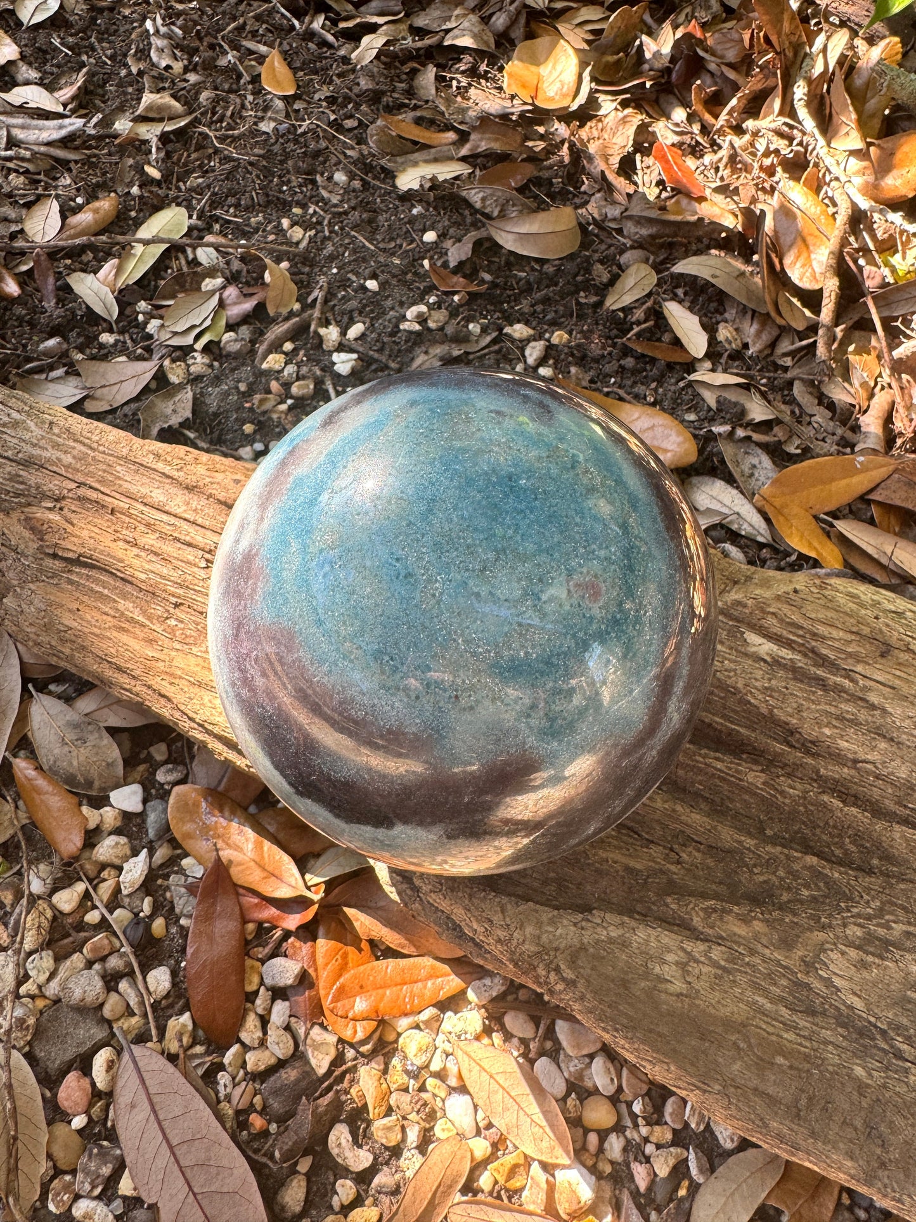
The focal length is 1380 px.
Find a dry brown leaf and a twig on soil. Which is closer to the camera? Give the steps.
Dry brown leaf: pixel (216, 955), depth: about 61.6 cm
Twig on soil: pixel (833, 285), depth: about 73.2 cm
Comparison: 61.6 < 73.2
Answer: dry brown leaf
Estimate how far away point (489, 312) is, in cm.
78.7
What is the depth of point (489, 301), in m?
0.791
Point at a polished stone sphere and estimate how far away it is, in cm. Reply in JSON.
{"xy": [462, 619], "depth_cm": 46.1}
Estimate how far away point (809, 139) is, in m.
0.756
